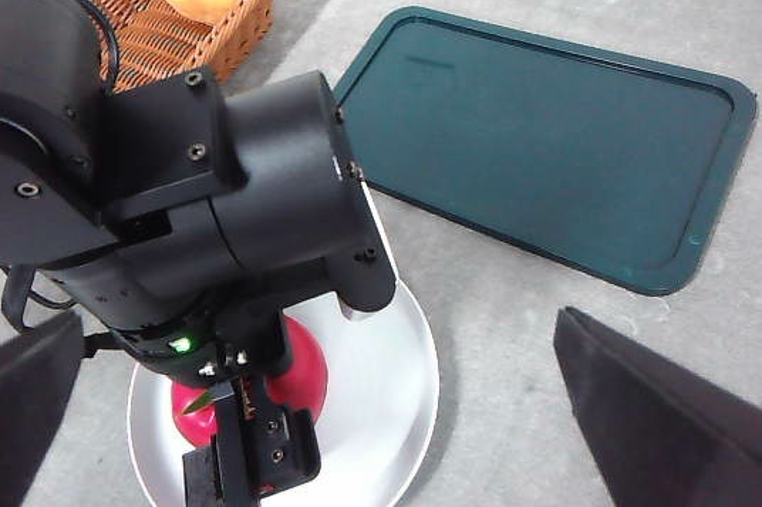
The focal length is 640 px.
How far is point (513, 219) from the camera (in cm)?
40.3
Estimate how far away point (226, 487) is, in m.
0.251
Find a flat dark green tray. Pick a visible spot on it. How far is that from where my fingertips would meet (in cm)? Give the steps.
Where the fingertips would meet: pixel (323, 329), depth ≈ 12.3 cm
Flat dark green tray: pixel (549, 142), depth ≈ 42.7 cm
Forward = object depth - fingertip depth = 42.7 - 12.3 = 30.4 cm
Right of the fingertips ≈ 15.3 cm
Down from the fingertips ≈ -5.2 cm
Straight-line distance = √(forward² + right² + down²) = √(30.4² + 15.3² + (-5.2)²) = 34.4 cm
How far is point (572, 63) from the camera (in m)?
0.458
